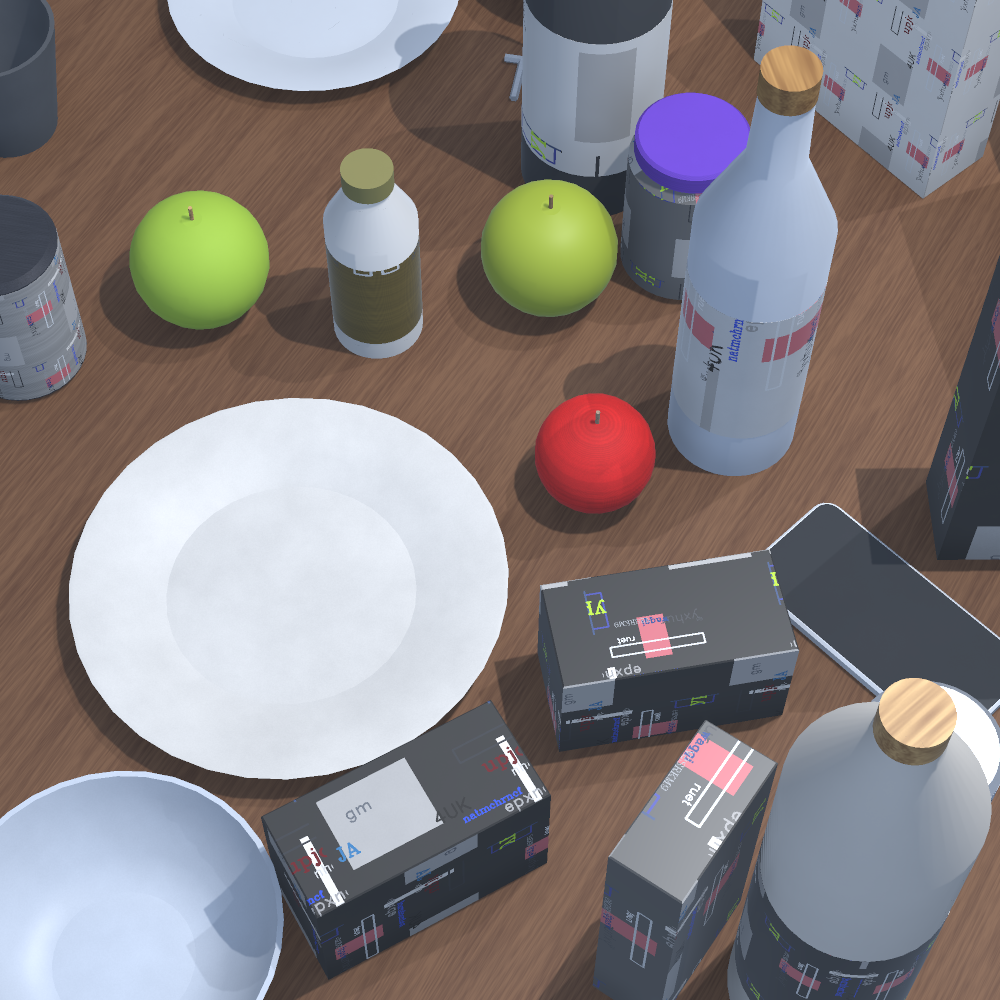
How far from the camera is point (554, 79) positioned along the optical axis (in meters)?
1.244

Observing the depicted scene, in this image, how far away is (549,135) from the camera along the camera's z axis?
128.7 cm

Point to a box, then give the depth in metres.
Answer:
(681, 867), 0.923 metres

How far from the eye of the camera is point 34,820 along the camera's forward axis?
1.076 m

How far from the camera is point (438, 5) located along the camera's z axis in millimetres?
1418

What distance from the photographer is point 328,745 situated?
112.6 cm

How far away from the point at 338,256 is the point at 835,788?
500mm

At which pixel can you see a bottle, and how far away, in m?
(755, 283), 1.081 m

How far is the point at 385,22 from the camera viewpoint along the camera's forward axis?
142.5 centimetres

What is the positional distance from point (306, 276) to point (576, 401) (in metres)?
0.221

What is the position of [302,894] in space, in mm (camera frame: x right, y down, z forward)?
(-95, 190, 1007)

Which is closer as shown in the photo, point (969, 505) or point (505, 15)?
point (969, 505)

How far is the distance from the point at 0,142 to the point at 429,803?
0.573 metres

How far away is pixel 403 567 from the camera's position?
119.7 cm

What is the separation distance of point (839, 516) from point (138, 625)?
405 mm

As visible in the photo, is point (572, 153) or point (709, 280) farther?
point (572, 153)

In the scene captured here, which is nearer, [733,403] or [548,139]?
[733,403]

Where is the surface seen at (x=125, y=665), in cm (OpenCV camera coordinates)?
(-20.6, 9.1, 115.2)

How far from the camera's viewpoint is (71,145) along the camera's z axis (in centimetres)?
137.1
